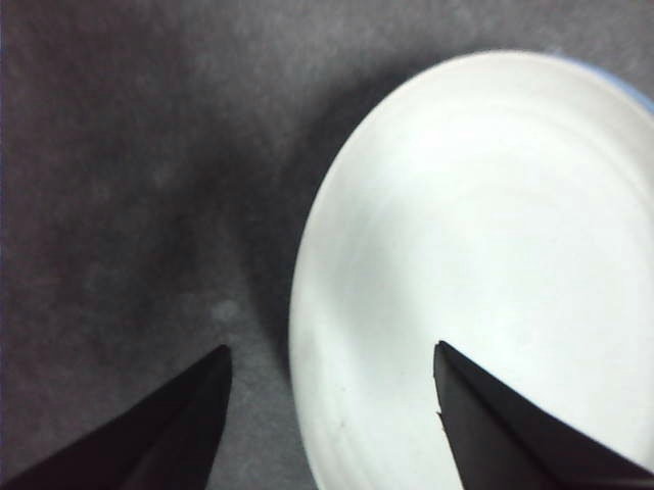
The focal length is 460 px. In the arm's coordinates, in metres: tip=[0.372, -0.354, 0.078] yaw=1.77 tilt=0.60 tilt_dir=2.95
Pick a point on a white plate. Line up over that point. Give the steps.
White plate: at (492, 266)
Spot straight below the gripper: (314, 352)
Offset right in the picture ~ 0.079 m
Offset up in the picture ~ 0.033 m
Picture right, in the arm's axes = (cos(yaw), sin(yaw)) = (cos(1.77), sin(1.77)) = (-0.198, 0.980)
Picture up, in the arm's axes = (-sin(yaw), cos(yaw)) = (-0.980, -0.198)
Move = offset right * picture right + offset up * picture up = 0.079 * (-0.198, 0.980) + 0.033 * (-0.980, -0.198) = (-0.048, 0.071) m
Target = tip + move = (0.372, -0.354) + (-0.048, 0.071) = (0.324, -0.283) m
Distance to move = sqrt((-0.048)**2 + 0.071**2) = 0.086 m
Lined up to begin with (within 0.02 m)? 0.086 >= 0.02, so no
